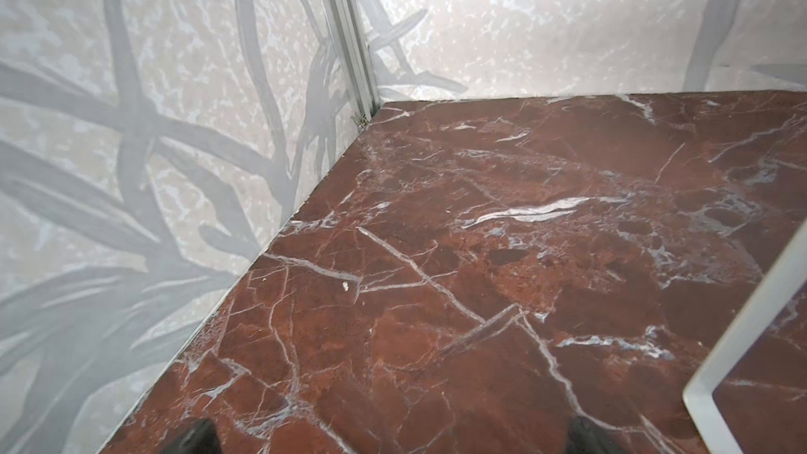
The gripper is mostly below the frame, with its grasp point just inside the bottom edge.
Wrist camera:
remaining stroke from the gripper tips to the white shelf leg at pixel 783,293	1.3 inches
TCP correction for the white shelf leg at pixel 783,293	Right by 5.2 inches; up by 0.8 inches
